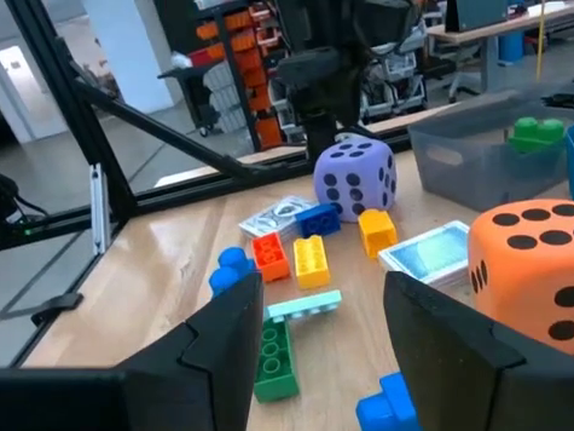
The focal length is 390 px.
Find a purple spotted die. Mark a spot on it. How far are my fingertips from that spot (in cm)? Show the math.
Where the fingertips would meet: pixel (323, 287), depth ≈ 10.9 cm
Purple spotted die: pixel (353, 174), depth ≈ 44.1 cm
Ahead = object depth − fingertip depth = 44.1 − 10.9 = 33.2 cm
Right of the fingertips ≈ 6.6 cm
Down from the fingertips ≈ -6.9 cm
Straight-line distance = √(ahead² + right² + down²) = √(33.2² + 6.6² + (-6.9)²) = 34.5 cm
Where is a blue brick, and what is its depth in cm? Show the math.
Location: (319, 218)
Opposite edges: (299, 227), (337, 215)
Size in pixels = √((337 − 299)² + (227 − 215)²) = 40 px
Real size ≈ 4.8 cm
Depth = focal length × real size ÷ size in pixels = 390 × 4.8 ÷ 40 = 46.8 cm
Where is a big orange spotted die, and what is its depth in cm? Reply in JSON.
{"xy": [552, 262], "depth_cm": 22.8}
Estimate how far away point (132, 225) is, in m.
0.66
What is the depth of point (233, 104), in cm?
267.8
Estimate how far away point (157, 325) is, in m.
0.40
